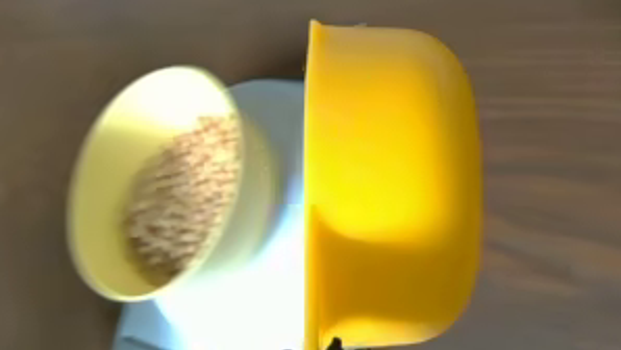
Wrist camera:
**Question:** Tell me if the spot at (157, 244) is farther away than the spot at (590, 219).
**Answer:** Yes

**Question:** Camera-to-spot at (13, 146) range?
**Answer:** 22.2 inches

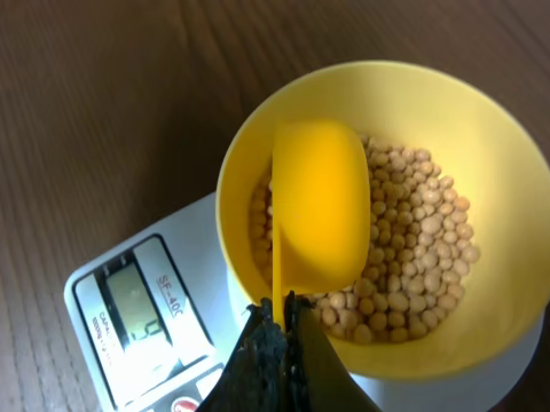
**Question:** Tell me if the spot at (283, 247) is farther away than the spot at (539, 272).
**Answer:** No

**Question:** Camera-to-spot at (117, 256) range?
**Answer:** 7.7 inches

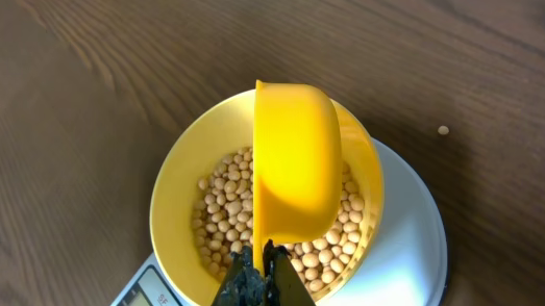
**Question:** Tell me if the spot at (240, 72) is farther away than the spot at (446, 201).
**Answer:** Yes

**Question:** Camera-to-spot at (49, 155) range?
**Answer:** 13.7 inches

